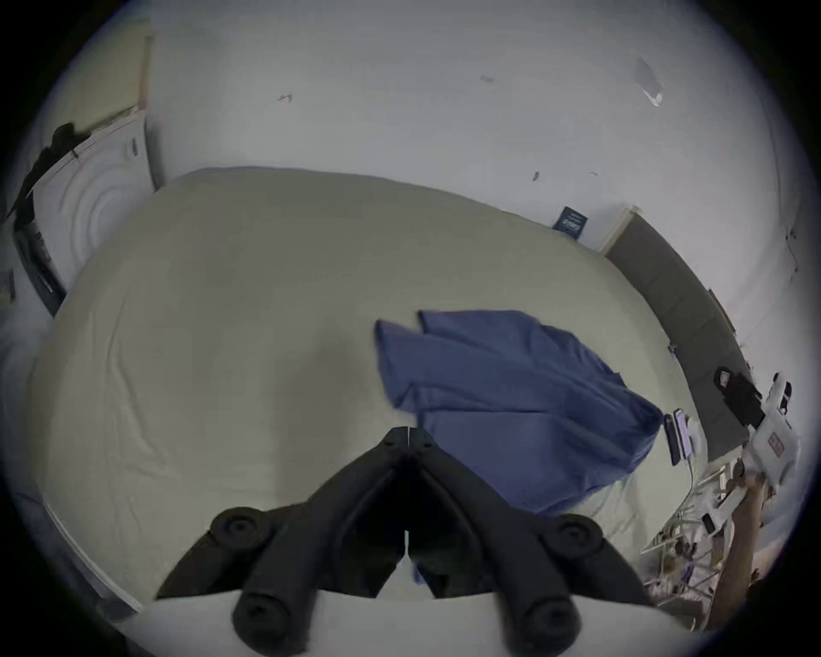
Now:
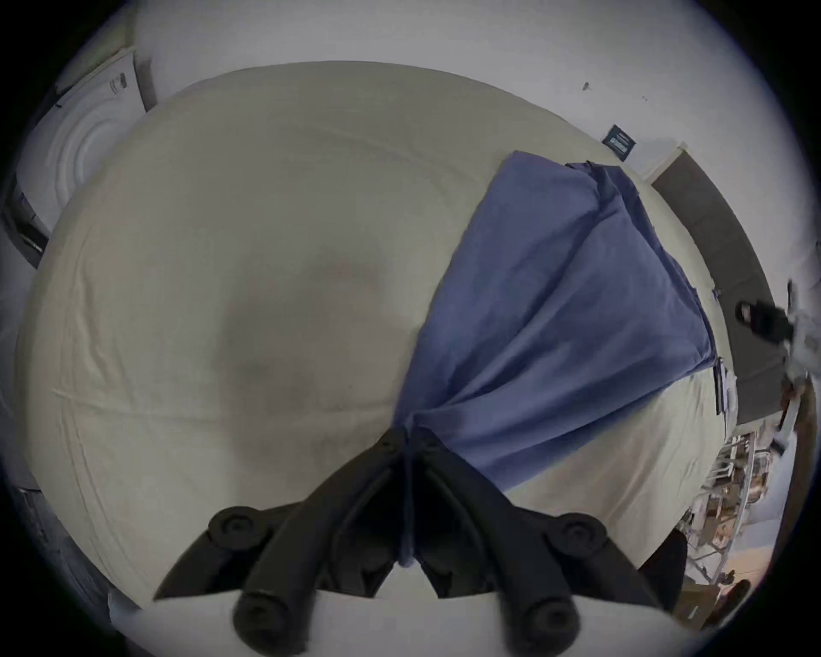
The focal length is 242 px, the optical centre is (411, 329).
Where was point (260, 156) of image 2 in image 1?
[250, 316]
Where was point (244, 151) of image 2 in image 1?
[238, 305]
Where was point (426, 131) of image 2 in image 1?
[370, 288]
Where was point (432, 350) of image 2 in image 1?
hidden
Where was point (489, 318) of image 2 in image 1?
hidden
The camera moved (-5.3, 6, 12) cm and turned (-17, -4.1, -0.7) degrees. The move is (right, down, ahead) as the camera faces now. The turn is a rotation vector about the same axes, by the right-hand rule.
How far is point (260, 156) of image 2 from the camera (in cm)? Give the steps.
Same point in image 1: (250, 316)
Lens distortion: too large to triangulate
Estimated depth ≈ 16.4 cm
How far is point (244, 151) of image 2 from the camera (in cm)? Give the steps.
Same point in image 1: (238, 305)
Lens distortion: too large to triangulate
Estimated depth ≈ 16.5 cm
